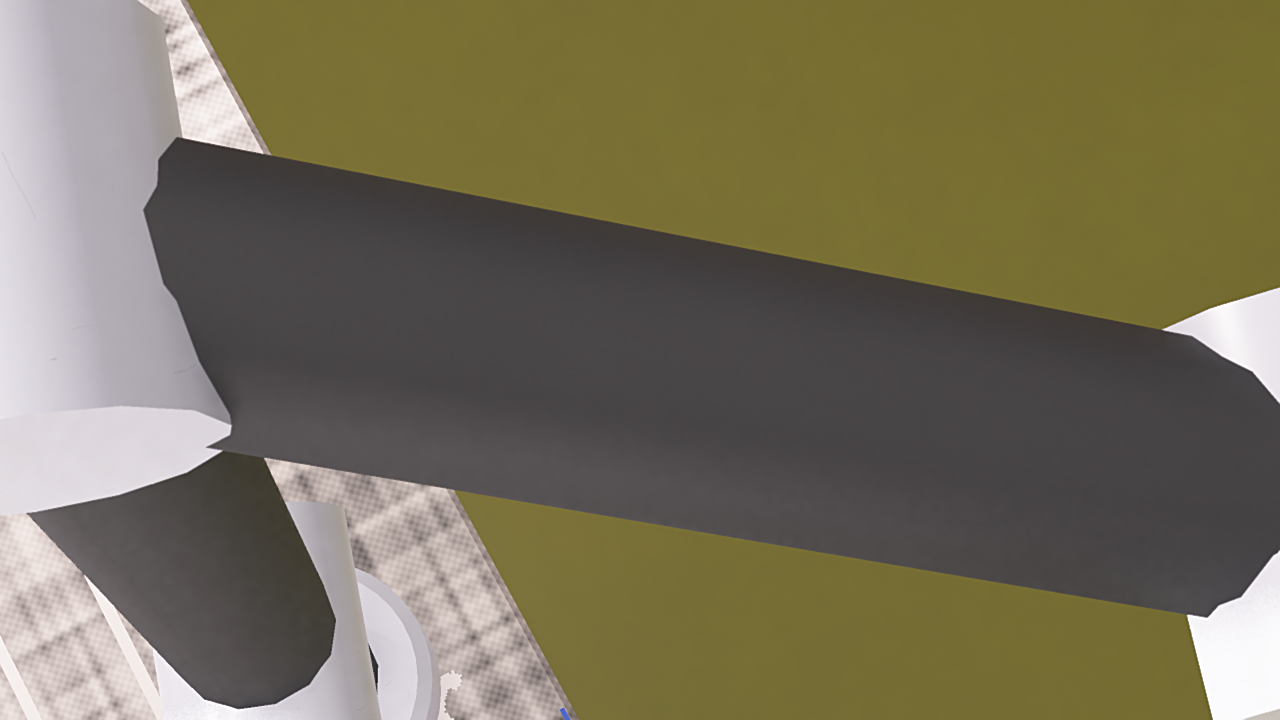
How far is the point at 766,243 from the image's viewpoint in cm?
175.8

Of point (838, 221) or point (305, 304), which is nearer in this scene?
point (305, 304)

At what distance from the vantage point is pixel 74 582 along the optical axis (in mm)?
873

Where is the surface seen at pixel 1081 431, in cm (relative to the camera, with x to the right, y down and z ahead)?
(6.5, 1.1, 41.0)

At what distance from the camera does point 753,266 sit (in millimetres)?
409

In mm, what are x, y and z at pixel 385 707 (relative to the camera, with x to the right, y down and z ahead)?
(-75, 103, 826)

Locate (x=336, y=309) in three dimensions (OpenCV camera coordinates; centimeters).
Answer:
(-4.2, -0.7, 38.3)

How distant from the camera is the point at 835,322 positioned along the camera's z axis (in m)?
0.405

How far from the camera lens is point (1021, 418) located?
0.408 m

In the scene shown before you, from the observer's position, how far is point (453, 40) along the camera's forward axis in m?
1.796

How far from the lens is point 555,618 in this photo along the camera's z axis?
170.6cm

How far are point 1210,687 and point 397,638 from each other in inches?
16.84

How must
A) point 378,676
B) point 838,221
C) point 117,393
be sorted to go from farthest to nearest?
1. point 838,221
2. point 378,676
3. point 117,393

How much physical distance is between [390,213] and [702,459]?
0.185 feet

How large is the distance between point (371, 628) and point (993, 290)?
97.2cm

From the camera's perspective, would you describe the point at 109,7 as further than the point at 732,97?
No

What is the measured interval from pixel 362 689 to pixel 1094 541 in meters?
0.349

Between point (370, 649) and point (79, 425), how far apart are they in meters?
0.462

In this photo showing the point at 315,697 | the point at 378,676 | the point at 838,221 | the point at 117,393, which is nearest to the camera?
the point at 117,393

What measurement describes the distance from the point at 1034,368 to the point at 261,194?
0.116m

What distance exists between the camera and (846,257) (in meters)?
1.755

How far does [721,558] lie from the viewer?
1.712m
